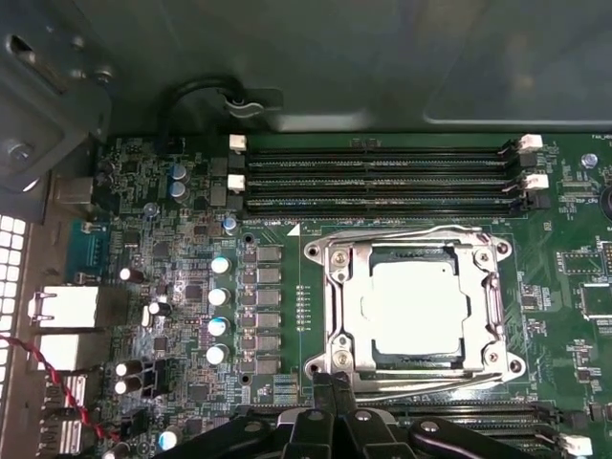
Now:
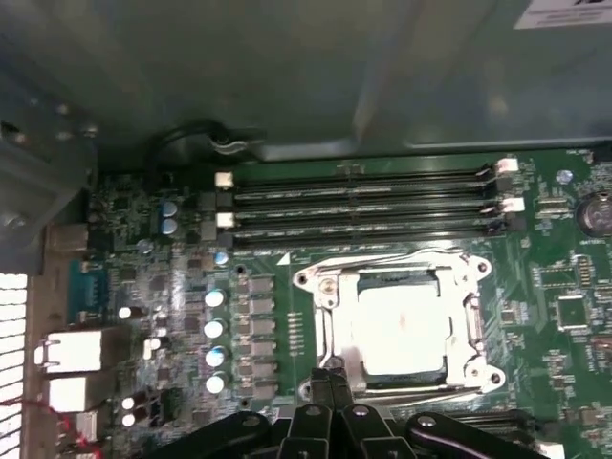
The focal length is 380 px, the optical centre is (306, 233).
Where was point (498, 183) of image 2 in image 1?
[521, 158]
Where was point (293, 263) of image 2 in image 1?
[303, 234]
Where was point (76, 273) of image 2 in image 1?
[78, 232]
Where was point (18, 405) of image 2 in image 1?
[3, 356]
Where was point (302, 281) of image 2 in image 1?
[312, 253]
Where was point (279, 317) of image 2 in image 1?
[286, 290]
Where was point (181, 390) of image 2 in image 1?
[178, 361]
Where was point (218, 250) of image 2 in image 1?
[227, 216]
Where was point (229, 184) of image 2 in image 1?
[243, 147]
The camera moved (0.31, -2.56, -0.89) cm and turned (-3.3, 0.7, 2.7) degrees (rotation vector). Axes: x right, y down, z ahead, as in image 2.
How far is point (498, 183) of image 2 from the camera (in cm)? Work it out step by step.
Same point in image 1: (521, 158)
Lens distortion: small
Without the rotation = (521, 158) rotated by (3.3, -0.7, -2.7) degrees = (514, 126)
Shift in y = 126 − 183 = -57 px
Pixels from centre = 126 − 233 = -107 px
Depth = (focal length × move down − pixels from centre × move ahead) / shift = (380 × (-2.56) − (-107) × (-0.89)) / (-57) = (-972.8 − 95.23) / (-57) = -1068.03 / (-57) = 18.7 cm
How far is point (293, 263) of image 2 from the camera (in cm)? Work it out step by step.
Same point in image 1: (303, 234)
Lens distortion: small
Without the rotation = (303, 234) rotated by (3.3, -0.7, -2.7) degrees = (298, 212)
Shift in y = 212 − 263 = -51 px
Pixels from centre = 212 − 233 = -21 px
Depth = (focal length × move down − pixels from centre × move ahead) / shift = (380 × (-2.56) − (-21) × (-0.89)) / (-51) = (-972.8 − 18.69) / (-51) = -991.49 / (-51) = 19.4 cm
